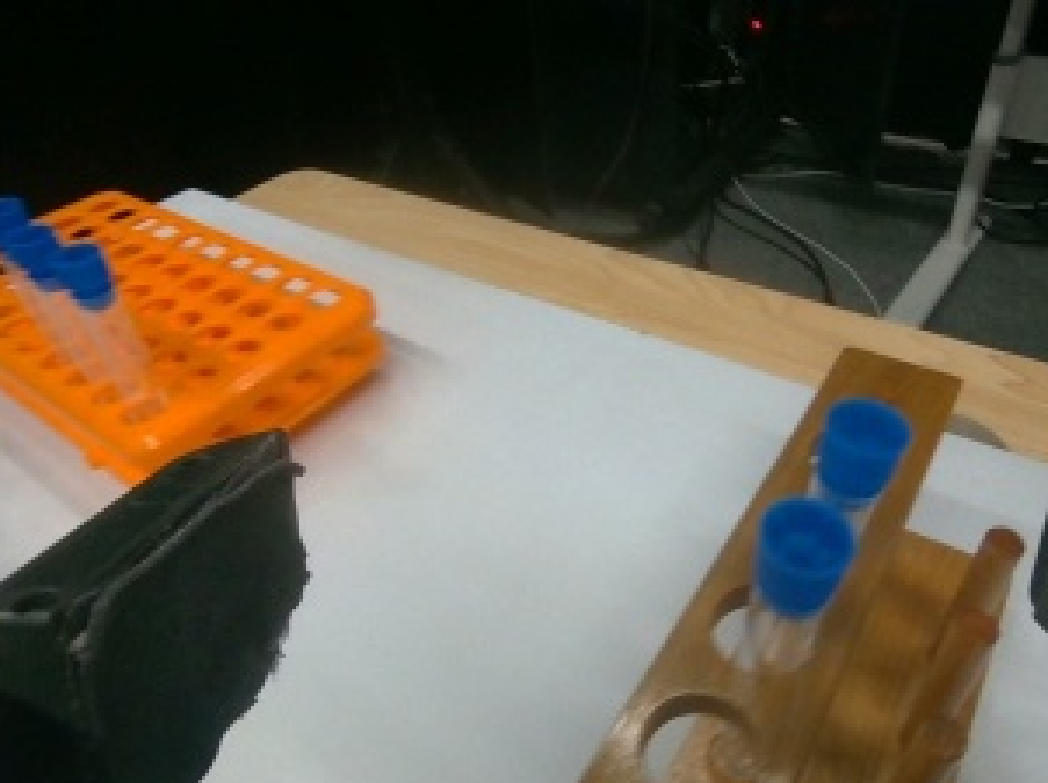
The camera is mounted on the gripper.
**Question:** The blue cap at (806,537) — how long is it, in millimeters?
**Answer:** 21 mm

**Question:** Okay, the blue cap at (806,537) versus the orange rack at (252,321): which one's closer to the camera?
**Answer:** the blue cap

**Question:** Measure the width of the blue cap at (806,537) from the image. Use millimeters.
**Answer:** 14 mm

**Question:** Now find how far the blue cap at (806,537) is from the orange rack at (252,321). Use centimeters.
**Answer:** 28.3 cm

